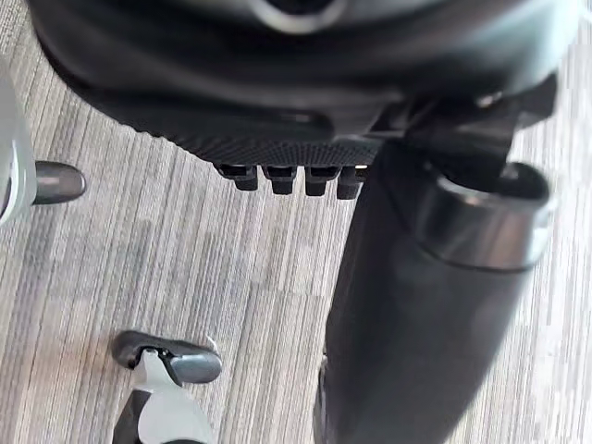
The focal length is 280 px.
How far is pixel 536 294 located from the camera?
910 millimetres

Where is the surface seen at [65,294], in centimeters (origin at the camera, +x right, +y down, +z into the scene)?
(-43.1, 10.1, 48.9)

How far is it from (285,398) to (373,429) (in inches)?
25.27

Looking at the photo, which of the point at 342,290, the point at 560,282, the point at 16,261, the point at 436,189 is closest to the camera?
the point at 436,189

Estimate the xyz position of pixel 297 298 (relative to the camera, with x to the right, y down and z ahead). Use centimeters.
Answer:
(-2.2, 13.8, 62.7)

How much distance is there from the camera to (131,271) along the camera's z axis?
521 mm

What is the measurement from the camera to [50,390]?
0.48 m

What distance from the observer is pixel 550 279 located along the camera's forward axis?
940 millimetres

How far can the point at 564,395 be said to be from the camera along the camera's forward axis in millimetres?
964

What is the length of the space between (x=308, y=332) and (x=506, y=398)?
70.9 centimetres

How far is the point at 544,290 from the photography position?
0.93 m

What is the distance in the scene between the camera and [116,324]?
1.685ft

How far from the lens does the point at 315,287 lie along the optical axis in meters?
0.64

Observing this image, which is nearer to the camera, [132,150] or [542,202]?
[542,202]

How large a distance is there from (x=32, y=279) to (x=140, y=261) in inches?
6.67

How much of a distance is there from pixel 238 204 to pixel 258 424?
0.47 meters

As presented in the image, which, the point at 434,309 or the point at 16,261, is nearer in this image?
the point at 434,309

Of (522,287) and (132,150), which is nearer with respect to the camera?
(522,287)

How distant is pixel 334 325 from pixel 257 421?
2.159 feet

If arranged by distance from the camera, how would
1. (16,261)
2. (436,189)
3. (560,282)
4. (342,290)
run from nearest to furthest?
(436,189) → (342,290) → (16,261) → (560,282)

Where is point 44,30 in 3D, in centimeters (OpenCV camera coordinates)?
(-4.1, -3.3, 4.1)

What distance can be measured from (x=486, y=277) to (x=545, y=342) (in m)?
1.23

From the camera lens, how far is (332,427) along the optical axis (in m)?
0.07
